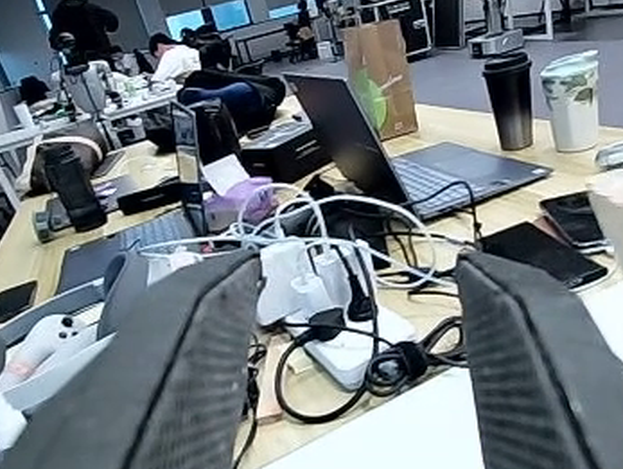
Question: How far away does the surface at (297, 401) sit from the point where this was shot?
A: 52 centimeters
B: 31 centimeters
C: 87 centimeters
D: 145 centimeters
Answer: A

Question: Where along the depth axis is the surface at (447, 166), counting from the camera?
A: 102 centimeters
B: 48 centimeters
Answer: A

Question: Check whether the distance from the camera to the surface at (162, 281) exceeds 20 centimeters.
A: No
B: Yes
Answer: A

